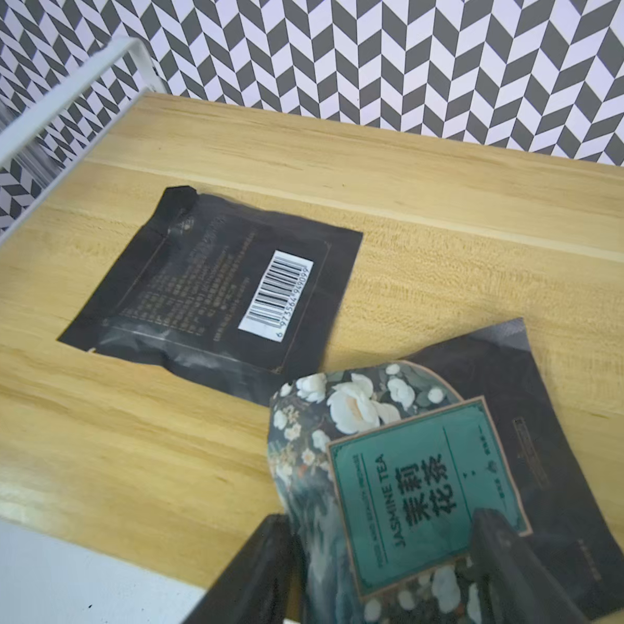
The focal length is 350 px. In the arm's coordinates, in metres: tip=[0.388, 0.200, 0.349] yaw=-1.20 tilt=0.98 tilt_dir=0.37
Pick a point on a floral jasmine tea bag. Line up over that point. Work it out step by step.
Floral jasmine tea bag: pixel (353, 399)
Spot straight below the gripper: (361, 525)
Error right in the image ≈ -0.003 m
Error up in the image ≈ 0.026 m
Image right, in the arm's axes = (cos(yaw), sin(yaw)) = (cos(-1.20), sin(-1.20)) = (0.362, -0.932)
Image up, in the arm's axes = (-sin(yaw), cos(yaw)) = (0.932, 0.362)
Move = error right × image right + error up × image up = -0.003 × (0.362, -0.932) + 0.026 × (0.932, 0.362) = (0.023, 0.012) m
Target = tip + move = (0.388, 0.200) + (0.023, 0.012) = (0.411, 0.212) m
Length of the move = √(0.023² + 0.012²) = 0.026 m
Already lined up (within 0.02 m)? 0.026 ≥ 0.02, so no
